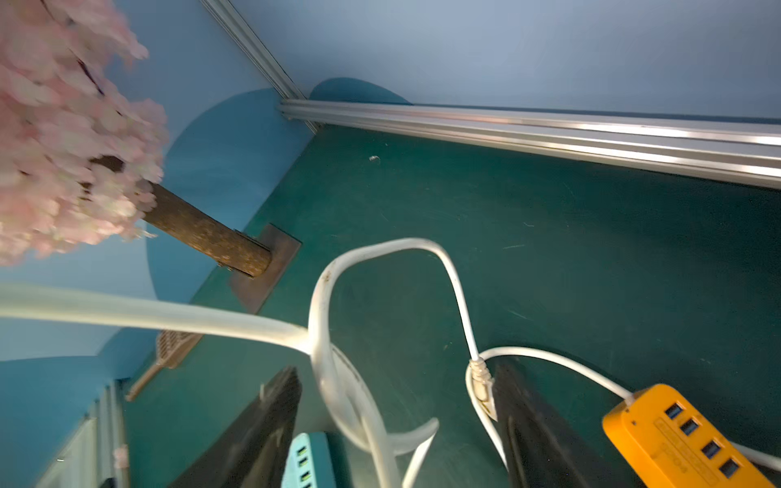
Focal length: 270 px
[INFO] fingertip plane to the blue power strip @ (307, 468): 0.09 metres
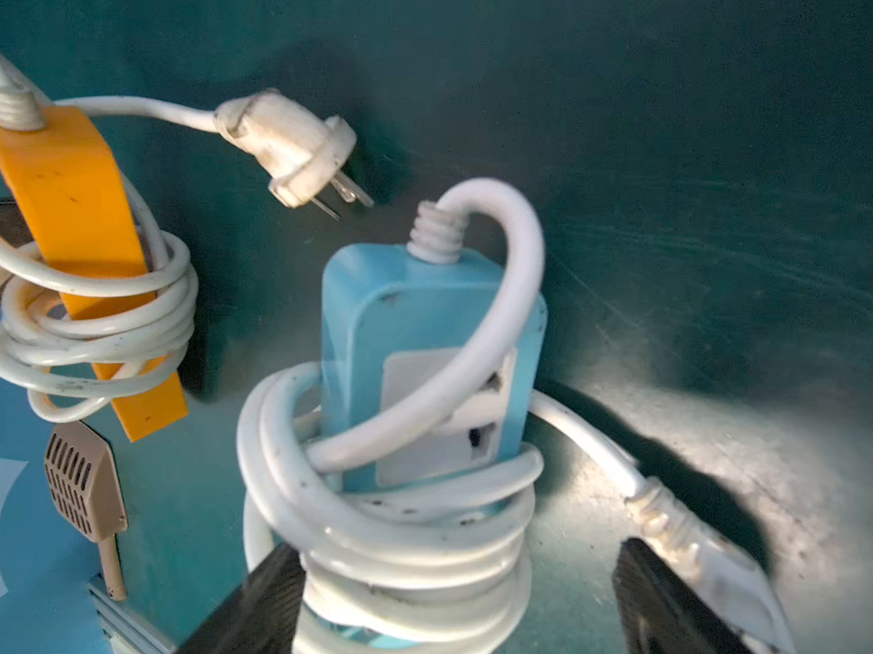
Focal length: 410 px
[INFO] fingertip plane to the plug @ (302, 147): 0.08 metres
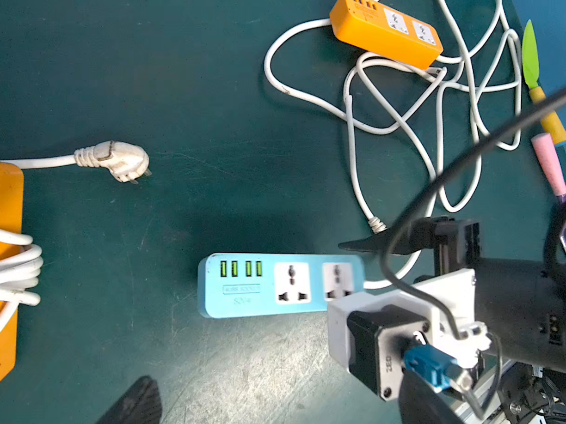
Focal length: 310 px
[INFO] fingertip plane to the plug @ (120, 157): 0.19 metres
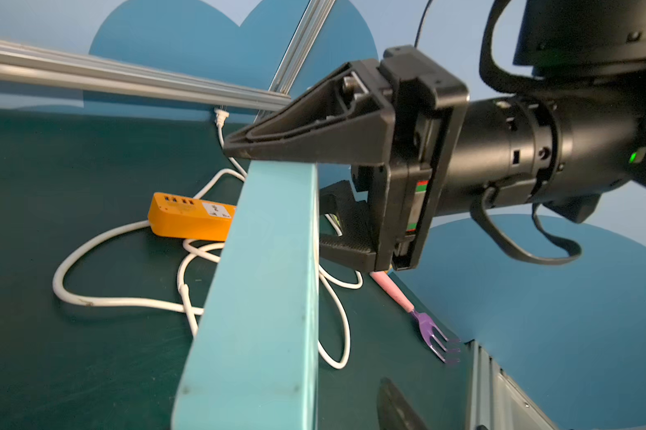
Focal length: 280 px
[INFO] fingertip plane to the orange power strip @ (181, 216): 0.22 metres
